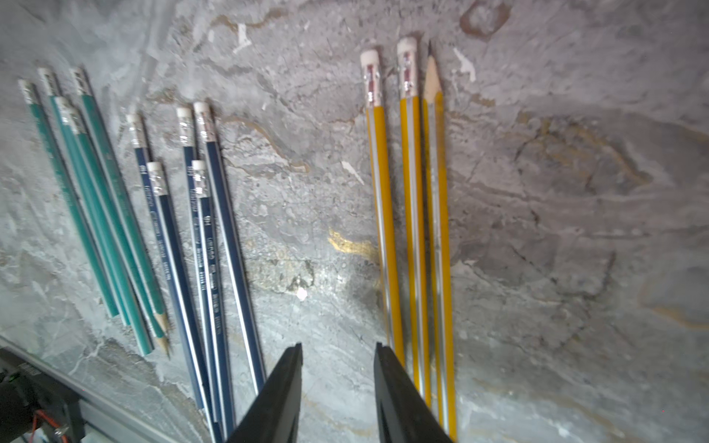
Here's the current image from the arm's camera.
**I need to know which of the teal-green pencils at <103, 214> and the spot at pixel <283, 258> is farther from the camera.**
teal-green pencils at <103, 214>

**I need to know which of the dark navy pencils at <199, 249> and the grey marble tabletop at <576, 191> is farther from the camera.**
dark navy pencils

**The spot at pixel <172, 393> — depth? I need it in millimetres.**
196

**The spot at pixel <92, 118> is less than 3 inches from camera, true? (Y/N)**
N

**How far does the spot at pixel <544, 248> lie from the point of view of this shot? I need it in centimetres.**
9.0

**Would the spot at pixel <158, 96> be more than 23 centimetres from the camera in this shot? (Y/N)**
N

